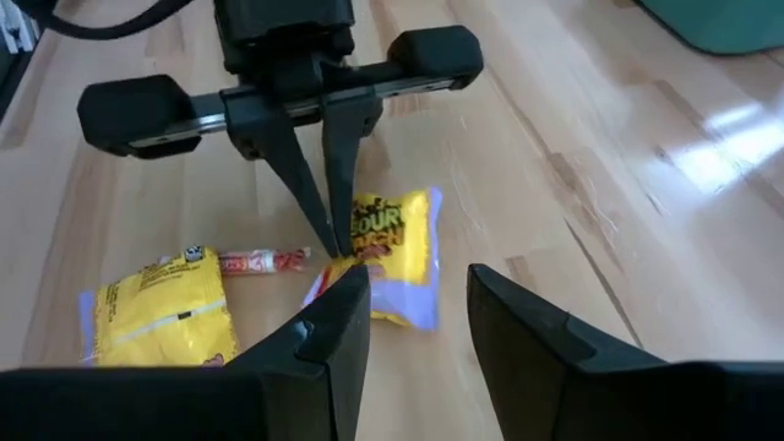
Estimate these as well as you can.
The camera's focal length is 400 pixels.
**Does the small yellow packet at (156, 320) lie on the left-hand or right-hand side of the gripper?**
Left.

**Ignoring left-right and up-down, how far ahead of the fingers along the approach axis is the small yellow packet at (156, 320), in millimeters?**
Approx. 63 millimeters.

